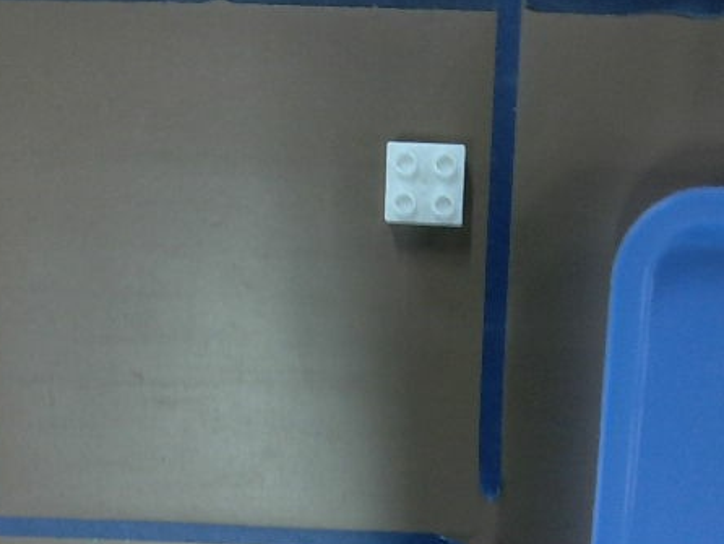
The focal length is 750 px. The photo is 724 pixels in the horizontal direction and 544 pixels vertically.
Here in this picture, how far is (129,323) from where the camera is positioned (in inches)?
13.41

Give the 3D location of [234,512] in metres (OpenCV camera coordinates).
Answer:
(-0.059, 0.112, 0.349)

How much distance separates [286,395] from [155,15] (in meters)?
0.171

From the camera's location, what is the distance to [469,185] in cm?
32.2

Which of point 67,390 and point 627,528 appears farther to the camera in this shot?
point 67,390

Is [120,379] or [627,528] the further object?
[120,379]

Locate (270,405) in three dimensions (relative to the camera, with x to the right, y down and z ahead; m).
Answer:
(-0.041, 0.060, 0.340)

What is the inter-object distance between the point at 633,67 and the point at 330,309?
16.1cm

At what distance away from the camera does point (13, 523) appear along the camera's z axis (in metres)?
0.359

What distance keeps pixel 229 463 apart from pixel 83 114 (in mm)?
166

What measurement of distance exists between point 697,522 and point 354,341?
0.172 meters

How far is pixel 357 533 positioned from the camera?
13.60 inches

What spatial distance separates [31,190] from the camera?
33.6 cm

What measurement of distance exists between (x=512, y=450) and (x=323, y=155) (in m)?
0.156

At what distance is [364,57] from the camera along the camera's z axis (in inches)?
12.38

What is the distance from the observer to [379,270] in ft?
1.071

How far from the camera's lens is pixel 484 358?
0.330 metres

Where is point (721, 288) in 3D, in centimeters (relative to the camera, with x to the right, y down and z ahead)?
(15.0, 0.7, 30.6)

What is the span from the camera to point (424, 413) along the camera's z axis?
1.097 ft

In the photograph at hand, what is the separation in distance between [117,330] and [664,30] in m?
0.264
